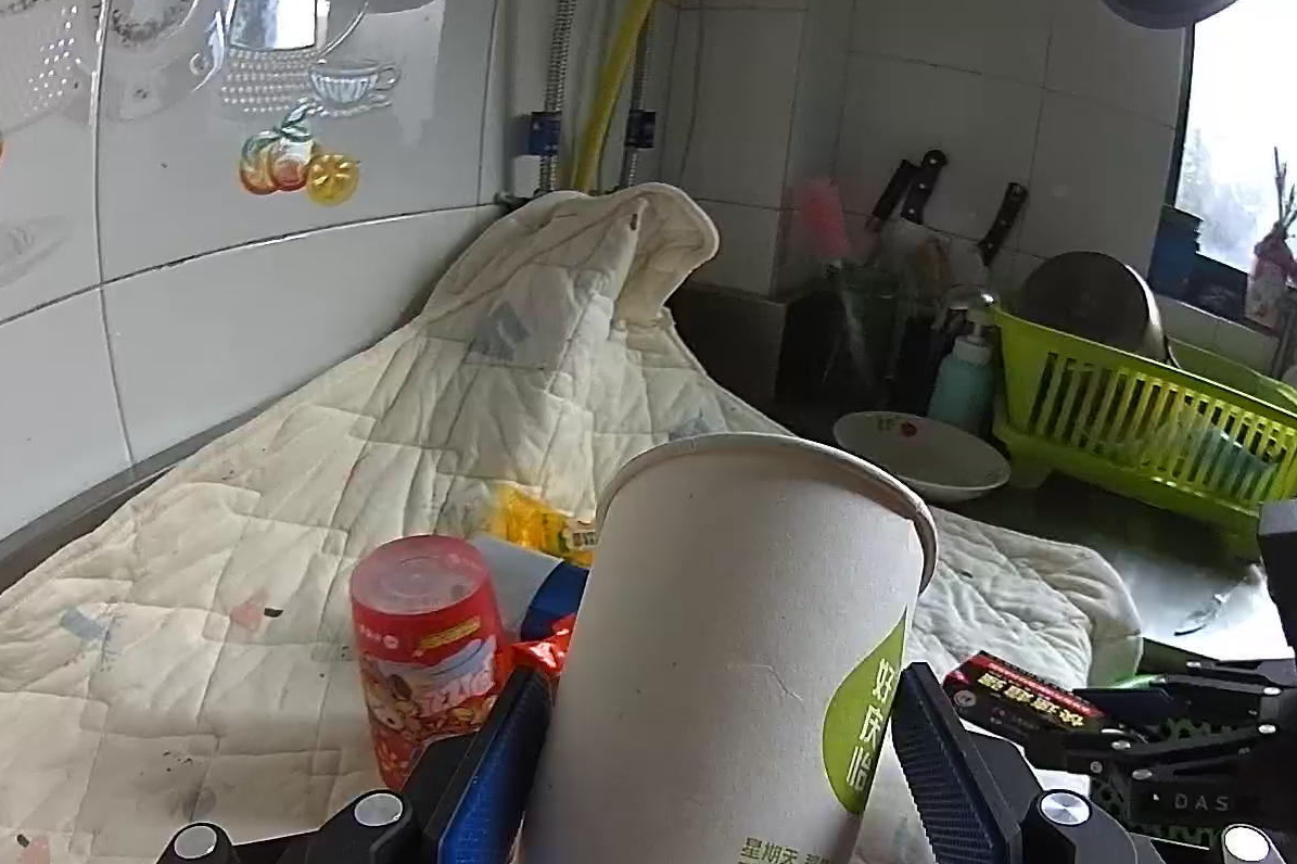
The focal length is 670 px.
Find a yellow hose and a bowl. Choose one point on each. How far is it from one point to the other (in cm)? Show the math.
Yellow hose: pixel (634, 14), depth ~ 48.1 cm
Bowl: pixel (924, 453), depth ~ 69.6 cm
Gap across the image ~ 48.5 cm
Depth gap = 69.6 - 48.1 = 21.5 cm
Straight-line distance = sqrt(gap across the image**2 + depth gap**2) = sqrt(48.5**2 + 21.5**2) = 53.1 cm
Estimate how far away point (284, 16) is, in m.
0.26
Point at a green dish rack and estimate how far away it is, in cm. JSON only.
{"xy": [1162, 413], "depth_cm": 56.7}
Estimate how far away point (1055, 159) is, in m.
0.75
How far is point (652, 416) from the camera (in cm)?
56.7
